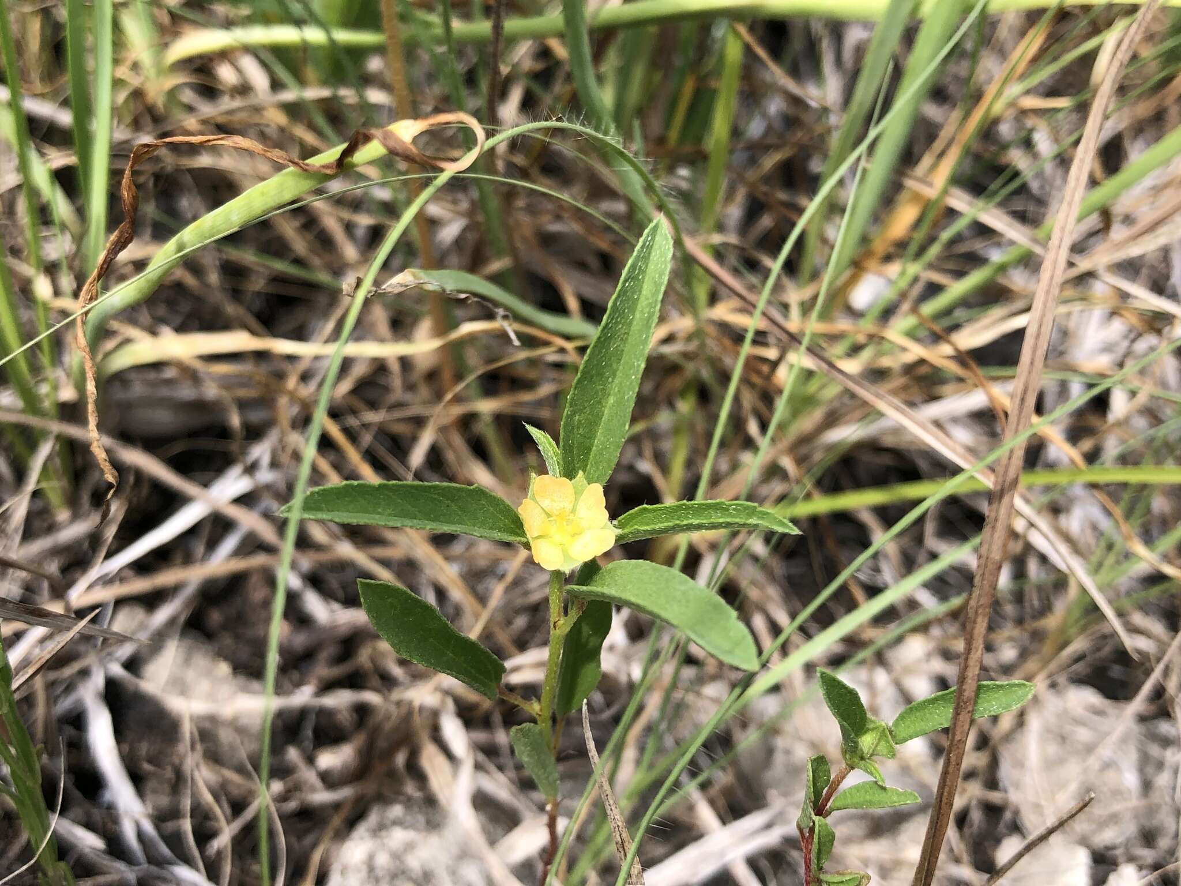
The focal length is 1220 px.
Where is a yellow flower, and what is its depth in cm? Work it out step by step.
Pixel: (566, 521)
Opposite edges: (542, 475), (585, 561)
Size in the image = √((585 - 542)² + (561 - 475)²) = 96 px
Physical size ≈ 1.3 cm
Depth = focal length × physical size / size in the image = 1220 × 1.3 / 96 = 16.5 cm
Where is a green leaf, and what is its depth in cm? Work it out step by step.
Pixel: (616, 361)
Opposite edges: (573, 475), (662, 220)
Size in the image = √((662 - 573)² + (475 - 220)²) = 270 px
Physical size ≈ 3.9 cm
Depth = focal length × physical size / size in the image = 1220 × 3.9 / 270 = 17.6 cm
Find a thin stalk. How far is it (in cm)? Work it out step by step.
Pixel: (552, 654)
Opposite edges: (552, 749), (559, 572)
Size in the image = √((559 - 552)² + (749 - 572)²) = 177 px
Physical size ≈ 2.6 cm
Depth = focal length × physical size / size in the image = 1220 × 2.6 / 177 = 17.9 cm
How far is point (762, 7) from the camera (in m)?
0.23
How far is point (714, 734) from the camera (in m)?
0.26
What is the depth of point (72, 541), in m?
0.26
